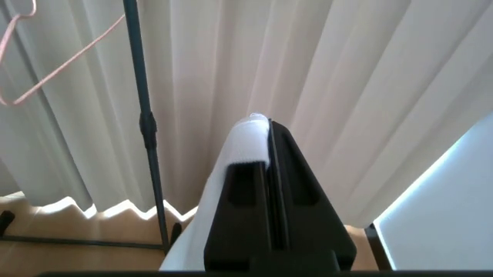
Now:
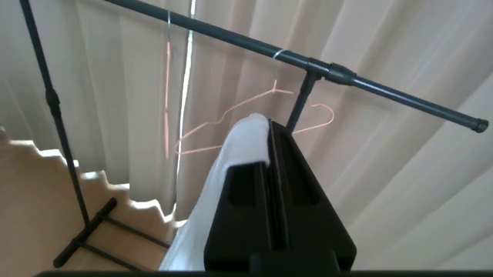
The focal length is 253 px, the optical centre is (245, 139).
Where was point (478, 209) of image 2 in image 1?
[393, 82]
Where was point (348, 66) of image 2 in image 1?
out of view
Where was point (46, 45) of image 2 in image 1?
out of view
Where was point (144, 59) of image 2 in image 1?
out of view
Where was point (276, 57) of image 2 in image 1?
out of view
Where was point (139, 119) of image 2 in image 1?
out of view
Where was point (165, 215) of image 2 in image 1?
[82, 209]
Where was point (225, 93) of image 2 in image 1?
[76, 15]
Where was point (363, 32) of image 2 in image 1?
out of view
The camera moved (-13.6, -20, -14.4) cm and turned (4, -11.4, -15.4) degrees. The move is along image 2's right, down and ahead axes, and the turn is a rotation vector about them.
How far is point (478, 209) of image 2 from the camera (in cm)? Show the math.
Same point in image 1: (393, 82)
Lens distortion: small
Without the rotation = (393, 82) rotated by (-4, 11.4, 15.4) degrees = (478, 147)
Shift in y = 147 - 209 = -62 px
Pixels from centre = 147 - 139 = 8 px
Depth = (focal length × move down - pixels from centre × move ahead) / shift = (253 × (-20) - 8 × (-14.4)) / (-62) = (-5060 - (-115.2)) / (-62) = -4944.8 / (-62) = 79.8 cm
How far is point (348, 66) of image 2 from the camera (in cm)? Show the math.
Same point in image 1: out of view, so can't triangulate
Depth ≈ 67.7 cm
